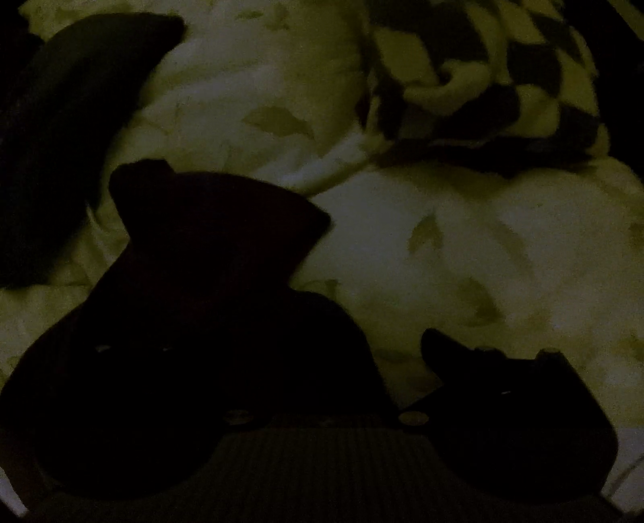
Q: What depth does the camera see the spot at pixel (521, 301) at?
a: 3.1 centimetres b: 9.3 centimetres c: 16.2 centimetres d: 5.3 centimetres
A: c
Q: Is the spot at pixel (300, 17) less than 30 centimetres out from the lens?
a: No b: Yes
A: b
Q: Depth to the spot at pixel (401, 359), please.
a: 35.1 centimetres b: 7.5 centimetres c: 16.2 centimetres
A: c
